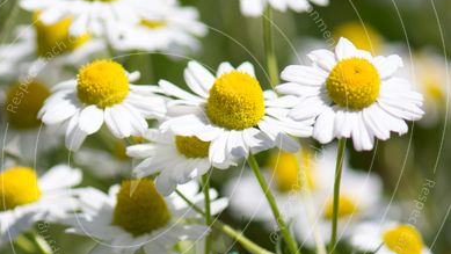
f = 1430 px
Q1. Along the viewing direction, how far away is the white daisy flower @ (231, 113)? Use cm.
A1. 21.8 centimetres

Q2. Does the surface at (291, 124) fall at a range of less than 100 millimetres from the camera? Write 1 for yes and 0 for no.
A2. 0

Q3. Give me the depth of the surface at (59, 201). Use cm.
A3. 24.4 centimetres

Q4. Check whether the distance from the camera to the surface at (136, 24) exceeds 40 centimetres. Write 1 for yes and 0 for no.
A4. 0

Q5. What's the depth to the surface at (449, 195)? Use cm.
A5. 33.1 centimetres

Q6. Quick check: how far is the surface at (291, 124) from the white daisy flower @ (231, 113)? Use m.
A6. 0.009 metres

